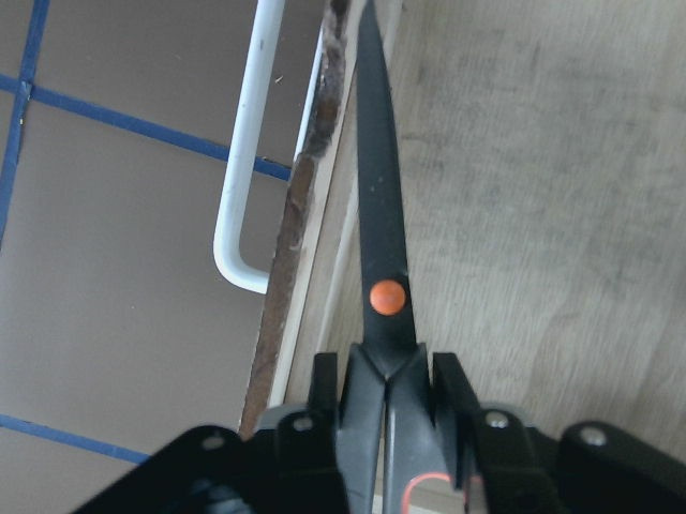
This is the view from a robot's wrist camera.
<question>Is the spot at pixel column 235, row 439 less than 30 centimetres out from the lens? Write 1 for yes and 0 for no.</question>
<answer>1</answer>
<question>Pick the farther one: the spot at pixel column 661, row 109 or the spot at pixel column 16, row 252. Answer in a sentence.</question>
<answer>Ranking the spot at pixel column 661, row 109 and the spot at pixel column 16, row 252 by depth, the farther comes out as the spot at pixel column 16, row 252.</answer>
<question>In terms of distance to the camera, which is greater: the spot at pixel column 643, row 136 or the spot at pixel column 399, row 203? Answer in a sentence.</question>
<answer>Looking at the spot at pixel column 643, row 136 and the spot at pixel column 399, row 203, the one further back is the spot at pixel column 643, row 136.</answer>
<question>Where along the depth axis is the spot at pixel column 649, row 456, counting from the camera (centimeters)? Round it. Answer in a sentence.</question>
<answer>The spot at pixel column 649, row 456 has a depth from the camera of 10 centimetres.</answer>
